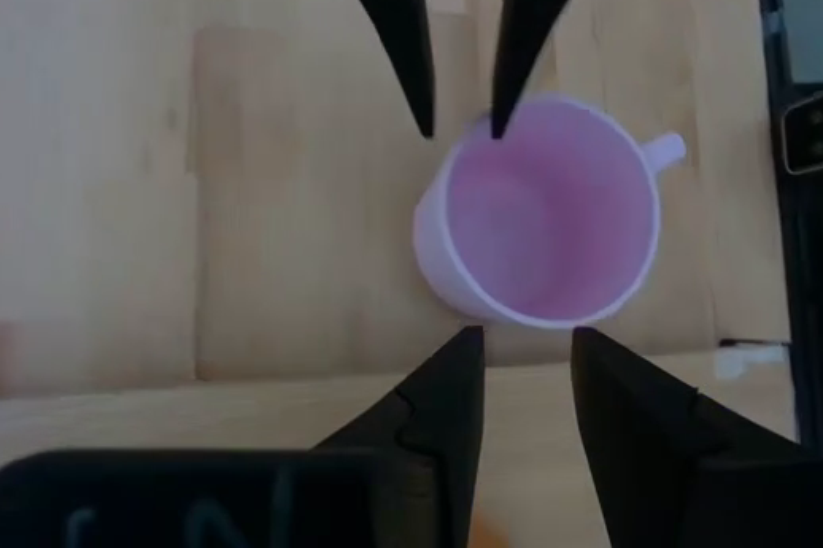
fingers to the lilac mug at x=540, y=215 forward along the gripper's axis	0.156 m
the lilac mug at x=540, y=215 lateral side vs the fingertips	Right
